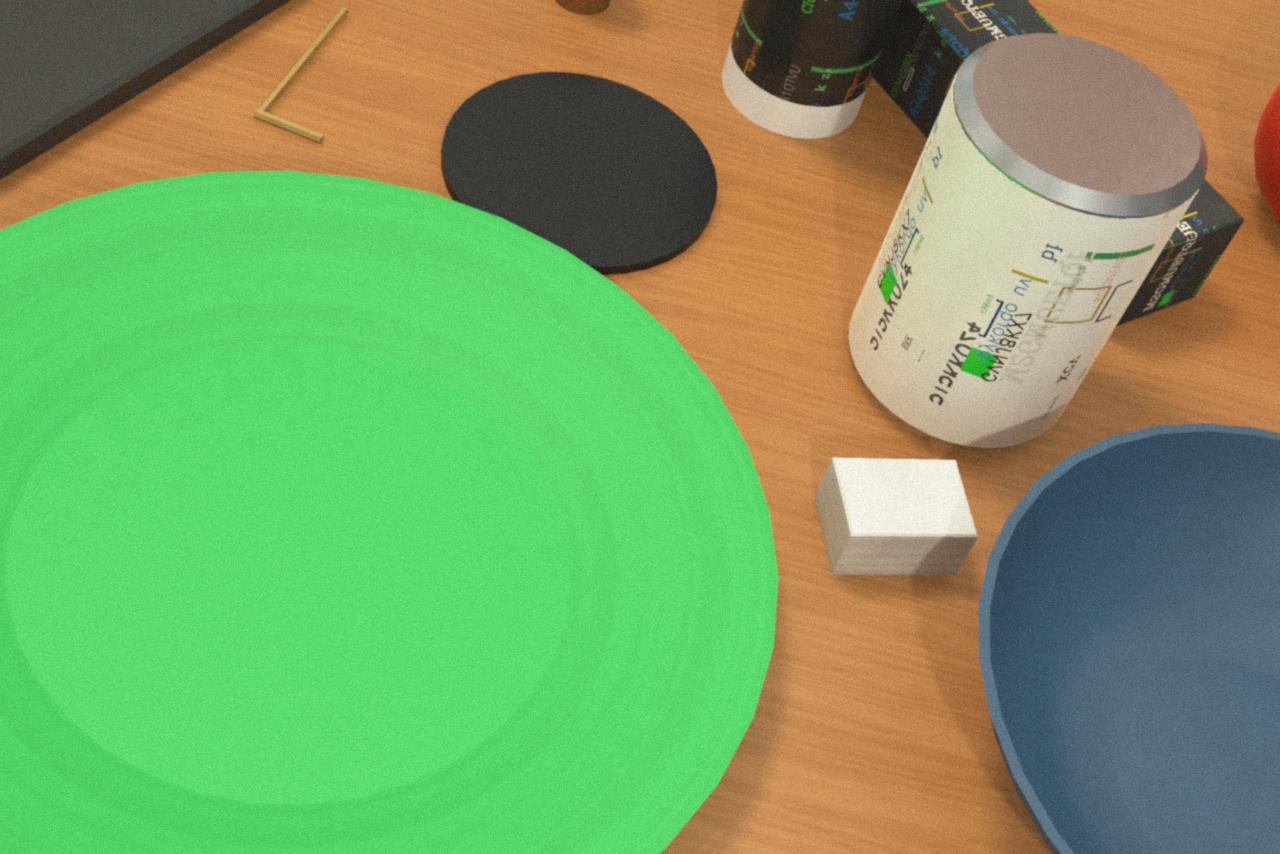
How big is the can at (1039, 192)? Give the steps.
Actual size: about 12.6 cm
Edges: (901, 420), (1124, 54)
Size in pixels = sqrt((1124 - 901)^2 + (420 - 54)^2) = 429 px
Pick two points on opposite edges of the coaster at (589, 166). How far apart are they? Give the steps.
Actual size: about 9.4 cm
Edges: (463, 104), (706, 225)
Size in pixels = sqrt((706 - 463)^2 + (225 - 104)^2) = 271 px
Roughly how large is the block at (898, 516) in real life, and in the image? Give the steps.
Actual size: about 4.4 cm
Edges: (818, 516), (971, 516)
Size in pixels = 971 - 818 = 153 px
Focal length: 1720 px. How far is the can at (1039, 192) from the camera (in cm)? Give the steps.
Depth = focal length * actual size / size in pixels = 1720 * 12.6 / 429 = 50.5 cm
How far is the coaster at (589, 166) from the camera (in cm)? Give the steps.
Depth = focal length * actual size / size in pixels = 1720 * 9.4 / 271 = 59.7 cm
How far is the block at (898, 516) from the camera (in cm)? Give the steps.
Depth = focal length * actual size / size in pixels = 1720 * 4.4 / 153 = 49.5 cm
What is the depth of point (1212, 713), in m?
0.488
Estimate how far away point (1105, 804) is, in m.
0.461
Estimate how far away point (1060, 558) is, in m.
0.485
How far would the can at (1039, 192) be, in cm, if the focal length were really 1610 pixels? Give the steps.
Depth = focal length * actual size / size in pixels = 1610 * 12.6 / 429 = 47.3 cm
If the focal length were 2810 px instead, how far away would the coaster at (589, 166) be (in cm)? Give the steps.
Depth = focal length * actual size / size in pixels = 2810 * 9.4 / 271 = 97.5 cm
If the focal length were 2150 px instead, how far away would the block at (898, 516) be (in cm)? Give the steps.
Depth = focal length * actual size / size in pixels = 2150 * 4.4 / 153 = 61.8 cm
